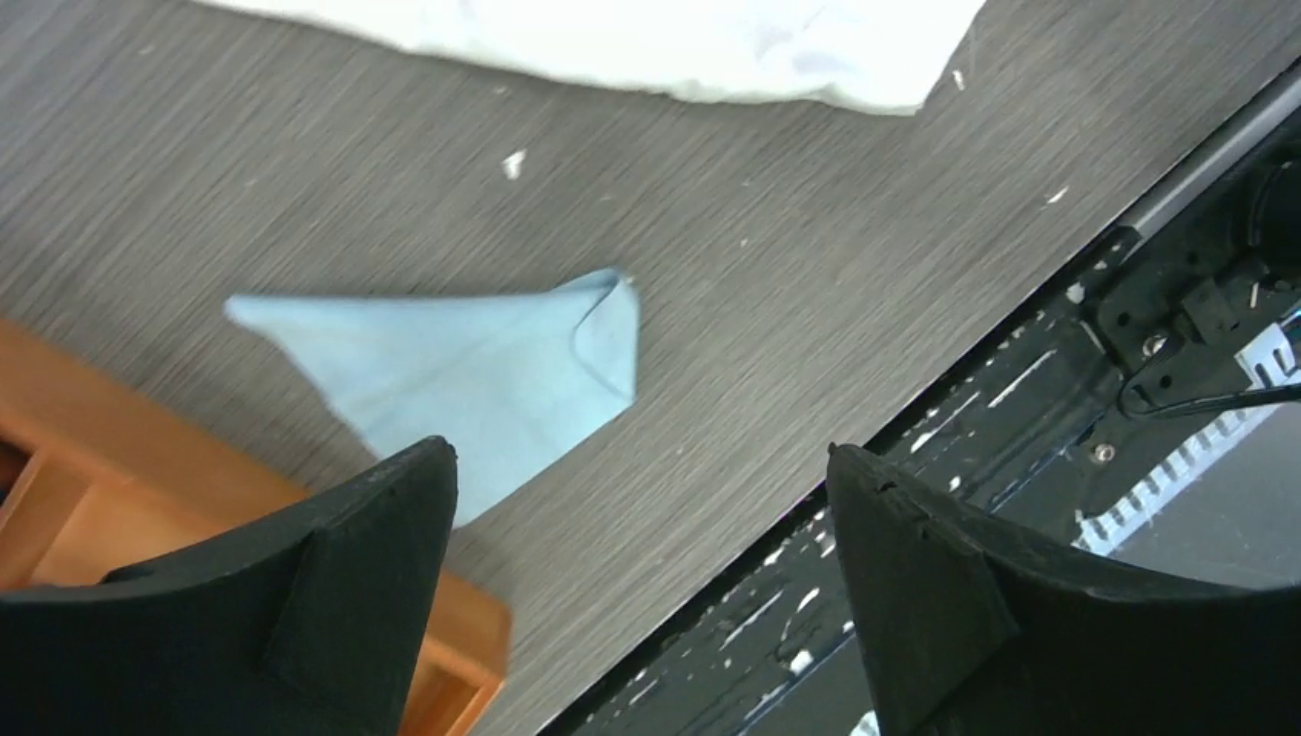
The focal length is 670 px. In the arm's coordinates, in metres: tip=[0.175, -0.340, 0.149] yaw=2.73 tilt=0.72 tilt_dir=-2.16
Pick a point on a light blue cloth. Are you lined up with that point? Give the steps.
Light blue cloth: pixel (494, 371)
Where the gripper would land if lowered vertically: (597, 364)
Gap right in the picture ≈ -0.041 m
Gap up in the picture ≈ -0.003 m
Picture right, in the arm's axes = (cos(yaw), sin(yaw)) = (cos(2.73), sin(2.73)) = (-0.916, 0.400)
Picture up, in the arm's axes = (-sin(yaw), cos(yaw)) = (-0.400, -0.916)
Move = gap right * picture right + gap up * picture up = -0.041 * (-0.916, 0.400) + (-0.003) * (-0.400, -0.916) = (0.039, -0.014) m
Target = tip + move = (0.175, -0.340) + (0.039, -0.014) = (0.214, -0.354) m
Length of the move = sqrt(0.039^2 + (-0.014)^2) = 0.041 m
Lined up (within 0.02 m)? 0.041 >= 0.02, so no
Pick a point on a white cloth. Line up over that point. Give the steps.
White cloth: pixel (855, 54)
Where the gripper would land if lowered vertically: (597, 364)
Gap right in the picture ≈ 0.103 m
Gap up in the picture ≈ 0.122 m
Picture right, in the arm's axes = (cos(yaw), sin(yaw)) = (cos(2.73), sin(2.73)) = (-0.916, 0.400)
Picture up, in the arm's axes = (-sin(yaw), cos(yaw)) = (-0.400, -0.916)
Move = gap right * picture right + gap up * picture up = 0.103 * (-0.916, 0.400) + 0.122 * (-0.400, -0.916) = (-0.143, -0.071) m
Target = tip + move = (0.175, -0.340) + (-0.143, -0.071) = (0.032, -0.411) m
Length of the move = sqrt((-0.143)^2 + (-0.071)^2) = 0.160 m
Already lined up (within 0.02 m)? 0.160 >= 0.02, so no
